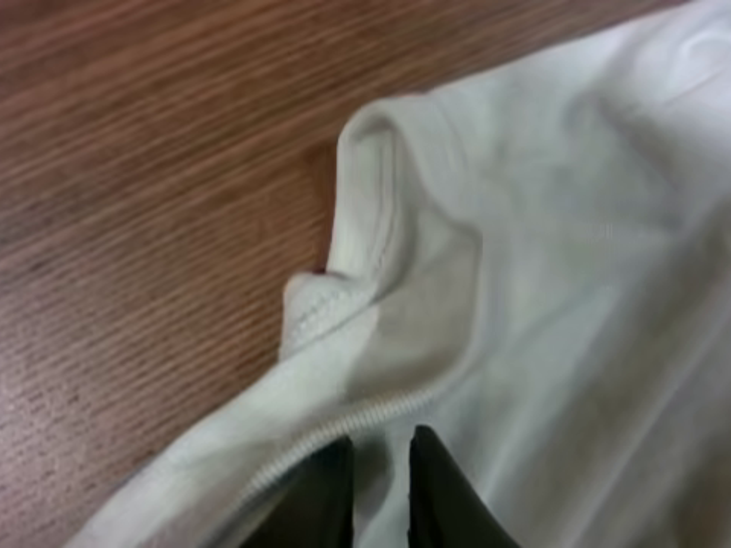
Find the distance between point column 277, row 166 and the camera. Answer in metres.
0.116 metres.
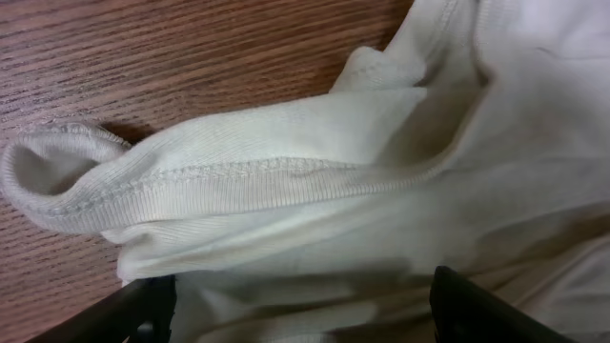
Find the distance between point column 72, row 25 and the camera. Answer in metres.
0.092 metres.
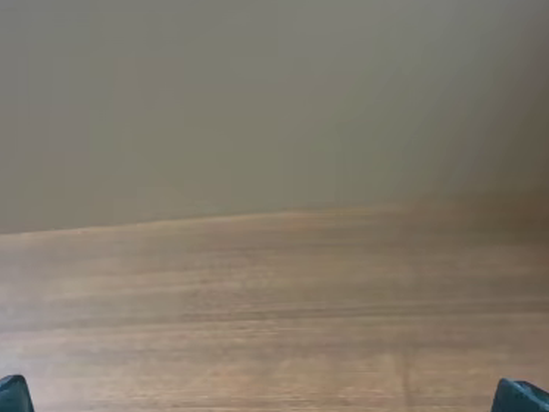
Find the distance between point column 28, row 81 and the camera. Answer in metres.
0.577 metres.
